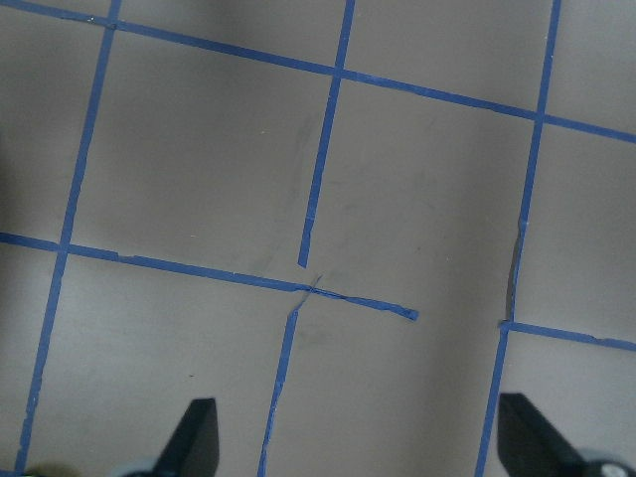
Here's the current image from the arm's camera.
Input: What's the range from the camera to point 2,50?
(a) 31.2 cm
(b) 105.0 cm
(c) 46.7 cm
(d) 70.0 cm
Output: (c) 46.7 cm
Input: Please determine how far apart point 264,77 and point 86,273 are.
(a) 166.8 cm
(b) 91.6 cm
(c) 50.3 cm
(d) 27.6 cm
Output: (d) 27.6 cm
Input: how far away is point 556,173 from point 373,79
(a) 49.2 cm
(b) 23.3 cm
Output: (b) 23.3 cm
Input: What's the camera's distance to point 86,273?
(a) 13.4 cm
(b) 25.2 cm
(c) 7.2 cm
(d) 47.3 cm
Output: (d) 47.3 cm
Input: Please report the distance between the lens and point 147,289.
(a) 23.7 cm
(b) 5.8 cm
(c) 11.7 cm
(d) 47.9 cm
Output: (d) 47.9 cm
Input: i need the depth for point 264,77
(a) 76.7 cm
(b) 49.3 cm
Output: (b) 49.3 cm
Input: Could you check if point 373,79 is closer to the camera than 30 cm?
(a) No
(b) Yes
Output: (a) No
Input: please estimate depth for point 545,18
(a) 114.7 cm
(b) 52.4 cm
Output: (b) 52.4 cm
